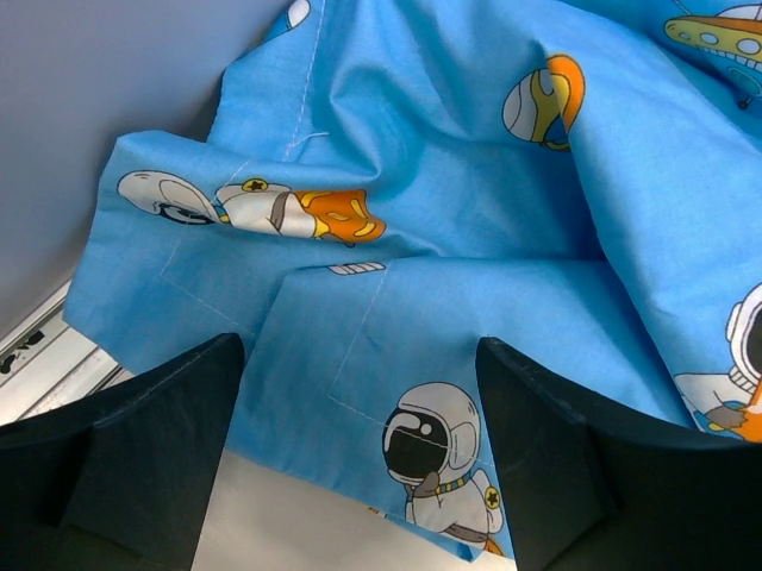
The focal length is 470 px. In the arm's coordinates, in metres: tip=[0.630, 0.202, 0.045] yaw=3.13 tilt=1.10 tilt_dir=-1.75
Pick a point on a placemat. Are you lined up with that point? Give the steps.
Placemat: pixel (476, 238)
Going straight down, the gripper lands at: (357, 346)
Error right in the picture ≈ 0.041 m
Error up in the picture ≈ 0.037 m
Picture right, in the arm's axes = (cos(yaw), sin(yaw)) = (cos(3.13), sin(3.13)) = (-1.000, 0.012)
Picture up, in the arm's axes = (-sin(yaw), cos(yaw)) = (-0.012, -1.000)
Move = error right × picture right + error up × picture up = 0.041 × (-1.000, 0.012) + 0.037 × (-0.012, -1.000) = (-0.041, -0.037) m
New position = tip + move = (0.630, 0.202) + (-0.041, -0.037) = (0.589, 0.165) m
Distance to move = √((-0.041)² + (-0.037)²) = 0.055 m
Lined up (within 0.02 m)? 0.055 ≥ 0.02, so no
